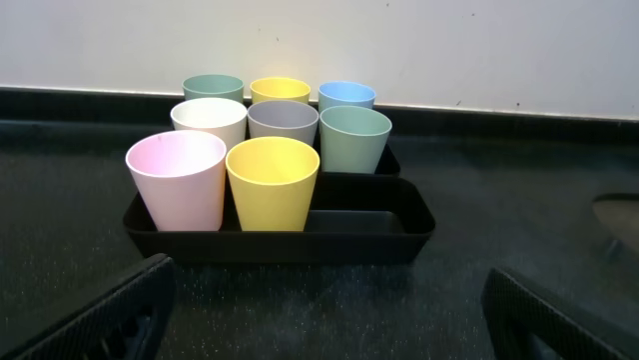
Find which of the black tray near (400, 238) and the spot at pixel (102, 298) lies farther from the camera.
The black tray near (400, 238).
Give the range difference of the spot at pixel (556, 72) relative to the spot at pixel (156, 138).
Roughly 21.8 cm.
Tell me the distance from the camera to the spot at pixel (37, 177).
Roughly 35.6 cm.
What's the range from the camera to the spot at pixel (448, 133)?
Roughly 51.8 cm.
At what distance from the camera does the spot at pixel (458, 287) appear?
Roughly 27.8 cm.
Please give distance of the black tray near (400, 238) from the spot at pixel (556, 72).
Roughly 43.3 cm.
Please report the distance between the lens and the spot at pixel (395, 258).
Roughly 28.4 cm.
